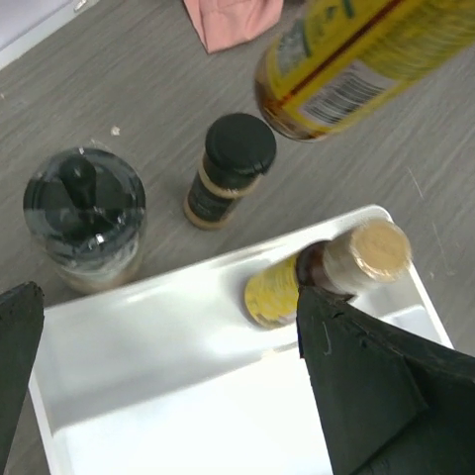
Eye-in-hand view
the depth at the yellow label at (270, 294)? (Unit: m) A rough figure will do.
The yellow label at (270, 294) sits about 0.26m away.
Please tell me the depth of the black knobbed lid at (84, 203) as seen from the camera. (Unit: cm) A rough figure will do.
About 20cm from the camera.
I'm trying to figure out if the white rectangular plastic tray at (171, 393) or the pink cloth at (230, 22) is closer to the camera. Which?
The white rectangular plastic tray, I think.
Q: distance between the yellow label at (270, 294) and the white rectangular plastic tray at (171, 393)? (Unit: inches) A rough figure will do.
Looks like 4in.
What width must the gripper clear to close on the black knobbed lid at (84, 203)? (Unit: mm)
58mm or so.
